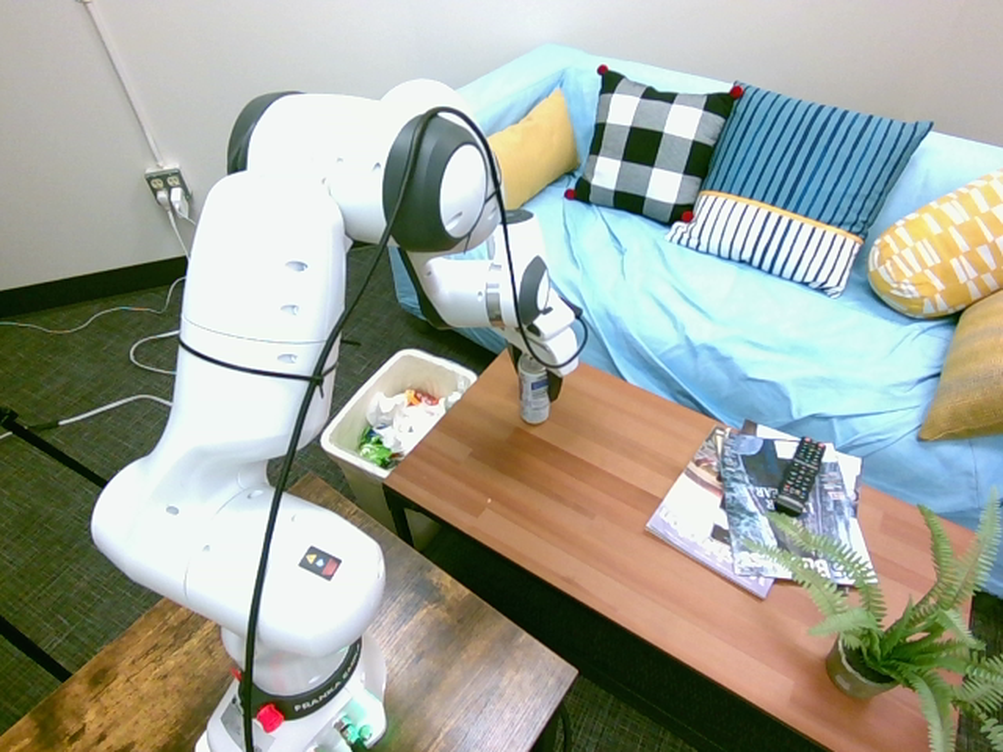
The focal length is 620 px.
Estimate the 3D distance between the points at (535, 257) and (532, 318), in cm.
8.7
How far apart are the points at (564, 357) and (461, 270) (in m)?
0.22
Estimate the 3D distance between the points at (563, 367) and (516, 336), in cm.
11.5
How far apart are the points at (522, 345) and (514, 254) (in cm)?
22.5
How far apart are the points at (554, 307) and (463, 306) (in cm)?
16.8
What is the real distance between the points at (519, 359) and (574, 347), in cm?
16.8
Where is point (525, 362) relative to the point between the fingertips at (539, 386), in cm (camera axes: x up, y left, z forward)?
4.3, 2.5, 1.0
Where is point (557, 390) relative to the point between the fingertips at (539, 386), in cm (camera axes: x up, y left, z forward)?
-0.7, -2.7, -4.6
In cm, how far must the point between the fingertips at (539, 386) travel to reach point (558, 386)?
6.0
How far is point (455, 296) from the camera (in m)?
0.85
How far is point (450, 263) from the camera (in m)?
0.87
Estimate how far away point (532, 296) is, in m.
0.84
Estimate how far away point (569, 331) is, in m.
0.96
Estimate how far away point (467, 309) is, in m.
0.86
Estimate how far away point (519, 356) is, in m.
1.11
